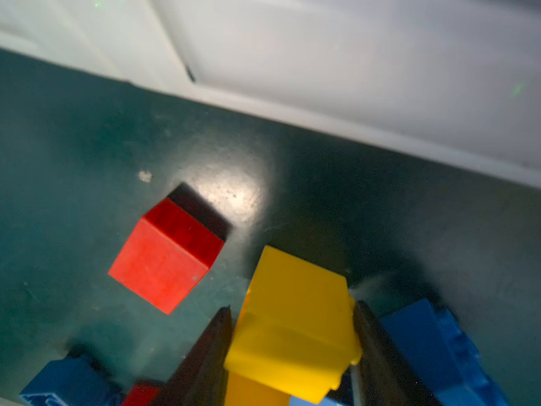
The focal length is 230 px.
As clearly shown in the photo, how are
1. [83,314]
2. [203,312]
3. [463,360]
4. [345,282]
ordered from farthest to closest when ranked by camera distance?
[83,314] → [203,312] → [345,282] → [463,360]

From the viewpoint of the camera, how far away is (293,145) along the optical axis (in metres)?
0.081

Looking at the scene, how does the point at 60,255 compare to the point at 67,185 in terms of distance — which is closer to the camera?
the point at 67,185

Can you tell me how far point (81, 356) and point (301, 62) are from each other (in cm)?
22.5

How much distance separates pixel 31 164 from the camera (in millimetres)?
108

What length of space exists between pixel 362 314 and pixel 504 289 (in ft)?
0.214

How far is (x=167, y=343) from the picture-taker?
5.96 inches

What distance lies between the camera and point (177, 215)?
0.097m

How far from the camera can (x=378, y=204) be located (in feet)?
0.278

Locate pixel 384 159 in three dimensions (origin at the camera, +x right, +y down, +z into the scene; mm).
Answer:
(40, -14, 77)

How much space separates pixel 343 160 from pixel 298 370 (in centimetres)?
7.0

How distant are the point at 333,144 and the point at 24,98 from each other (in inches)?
4.79

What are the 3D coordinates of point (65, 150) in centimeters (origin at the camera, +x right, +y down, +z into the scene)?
(-8.6, -2.1, 10.1)

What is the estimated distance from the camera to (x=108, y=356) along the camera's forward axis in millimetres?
171

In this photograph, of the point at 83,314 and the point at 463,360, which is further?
the point at 83,314

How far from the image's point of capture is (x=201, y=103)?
0.266ft

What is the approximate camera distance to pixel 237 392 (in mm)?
106

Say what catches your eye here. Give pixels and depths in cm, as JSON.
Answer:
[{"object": "yellow brick", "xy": [293, 327], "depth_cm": 7.5}]
